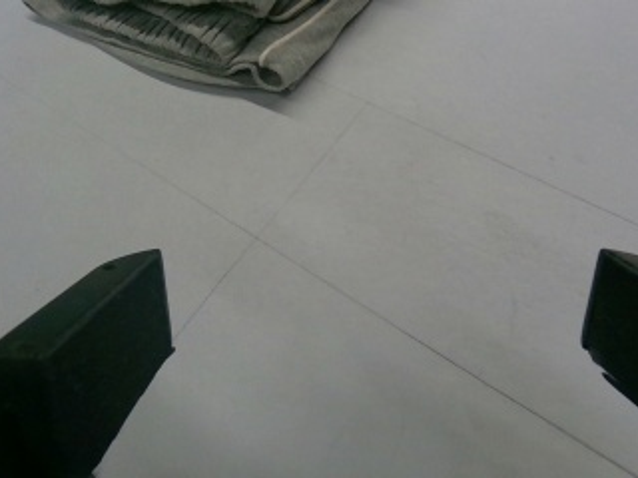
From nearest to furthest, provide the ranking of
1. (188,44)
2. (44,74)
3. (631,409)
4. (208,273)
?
(631,409)
(208,273)
(188,44)
(44,74)

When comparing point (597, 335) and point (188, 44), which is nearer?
point (597, 335)

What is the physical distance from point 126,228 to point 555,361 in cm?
19.4

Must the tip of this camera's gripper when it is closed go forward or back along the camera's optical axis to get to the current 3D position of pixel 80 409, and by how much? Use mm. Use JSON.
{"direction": "back", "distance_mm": 47}

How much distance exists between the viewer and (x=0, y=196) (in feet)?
0.75

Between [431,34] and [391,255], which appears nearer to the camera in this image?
[391,255]

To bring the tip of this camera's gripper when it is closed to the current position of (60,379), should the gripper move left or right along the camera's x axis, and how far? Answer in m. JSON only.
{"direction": "left", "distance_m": 0.048}

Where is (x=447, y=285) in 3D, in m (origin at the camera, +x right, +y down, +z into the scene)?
(0.053, 0.019, 0.177)

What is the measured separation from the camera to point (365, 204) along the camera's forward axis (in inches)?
7.82

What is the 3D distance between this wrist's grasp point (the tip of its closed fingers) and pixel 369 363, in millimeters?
68

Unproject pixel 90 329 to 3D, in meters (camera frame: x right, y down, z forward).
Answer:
(-0.035, 0.014, 0.067)

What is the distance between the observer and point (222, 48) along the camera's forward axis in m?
0.22

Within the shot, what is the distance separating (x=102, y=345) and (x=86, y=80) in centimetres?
24.1

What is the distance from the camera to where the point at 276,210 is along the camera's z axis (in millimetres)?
203

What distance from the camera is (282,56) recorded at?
21.5 cm

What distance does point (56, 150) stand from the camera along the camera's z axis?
0.777ft

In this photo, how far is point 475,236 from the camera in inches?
7.28

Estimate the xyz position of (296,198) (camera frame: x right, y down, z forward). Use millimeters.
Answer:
(-10, -19, 205)

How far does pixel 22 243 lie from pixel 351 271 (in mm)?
160

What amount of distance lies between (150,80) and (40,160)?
0.07 meters

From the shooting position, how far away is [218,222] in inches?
8.04

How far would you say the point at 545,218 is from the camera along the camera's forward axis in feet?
0.60

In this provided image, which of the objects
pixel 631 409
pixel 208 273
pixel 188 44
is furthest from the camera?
pixel 188 44

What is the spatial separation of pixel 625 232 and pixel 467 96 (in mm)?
97

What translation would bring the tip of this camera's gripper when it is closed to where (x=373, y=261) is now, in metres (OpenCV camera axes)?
(0.011, 0.001, 0.074)

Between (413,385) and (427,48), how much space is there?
179mm

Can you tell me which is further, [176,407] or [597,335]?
[176,407]
